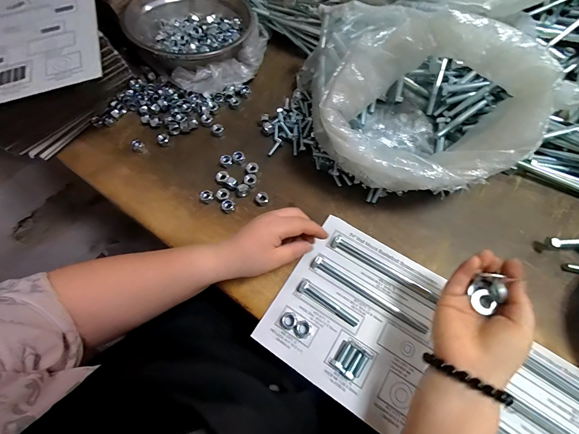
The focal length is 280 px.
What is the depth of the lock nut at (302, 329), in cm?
34.1
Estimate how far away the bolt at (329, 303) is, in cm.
35.0
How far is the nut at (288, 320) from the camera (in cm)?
34.6
